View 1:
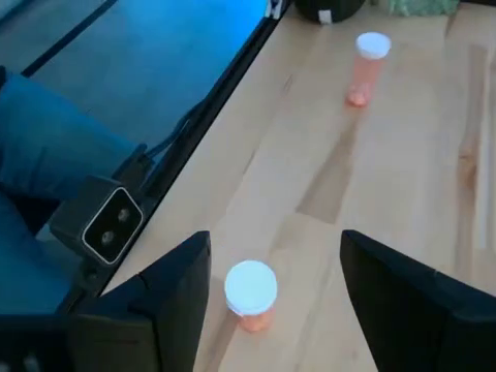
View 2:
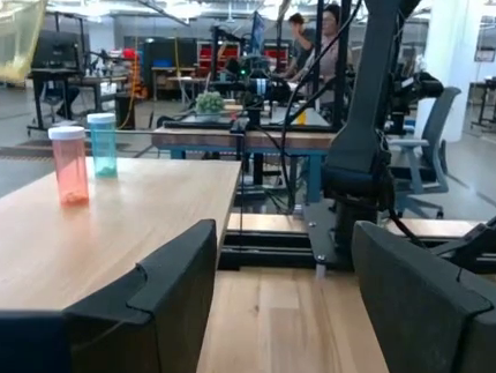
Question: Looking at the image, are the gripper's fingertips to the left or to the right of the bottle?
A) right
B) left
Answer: A

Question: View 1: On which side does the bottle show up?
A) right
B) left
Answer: A

